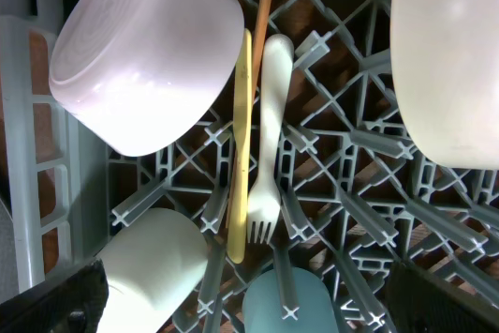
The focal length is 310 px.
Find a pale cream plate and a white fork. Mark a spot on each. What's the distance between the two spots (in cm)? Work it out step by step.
Pale cream plate: pixel (475, 81), depth ≈ 12.7 cm
White fork: pixel (269, 155), depth ≈ 23.6 cm
Gap across the image ≈ 8.4 cm
Depth gap = 23.6 - 12.7 = 10.9 cm
Straight-line distance = √(gap across the image² + depth gap²) = √(8.4² + 10.9²) = 13.8 cm
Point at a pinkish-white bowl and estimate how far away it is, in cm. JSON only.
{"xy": [148, 74], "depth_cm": 13.7}
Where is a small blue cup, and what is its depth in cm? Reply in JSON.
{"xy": [264, 307], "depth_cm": 22.5}
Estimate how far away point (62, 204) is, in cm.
20.9
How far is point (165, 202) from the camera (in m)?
0.259
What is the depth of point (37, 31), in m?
0.171
